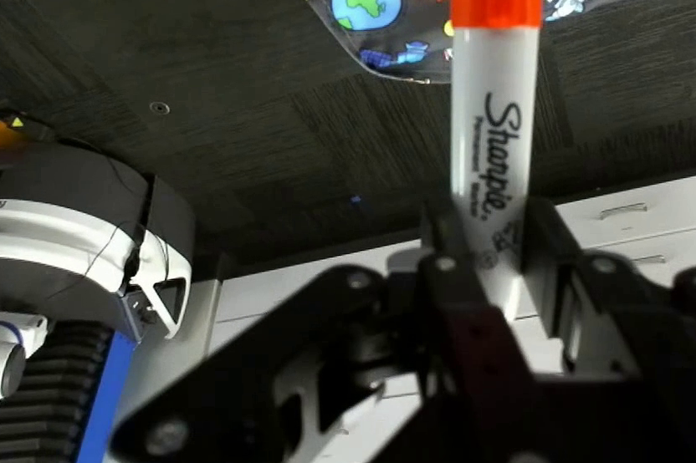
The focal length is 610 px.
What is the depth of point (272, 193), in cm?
183.6
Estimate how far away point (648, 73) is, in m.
1.419
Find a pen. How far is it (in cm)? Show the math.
Position in the image: (495, 82)
Edge pixels: (451, 93), (535, 96)
Size in pixels = sqrt((535 - 451)**2 + (96 - 93)**2) = 84 px
Actual size ~ 2.1 cm
Distance from the camera = focal length * actual size / size in pixels = 610 * 2.1 / 84 = 15.2 cm
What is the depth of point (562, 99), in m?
1.485
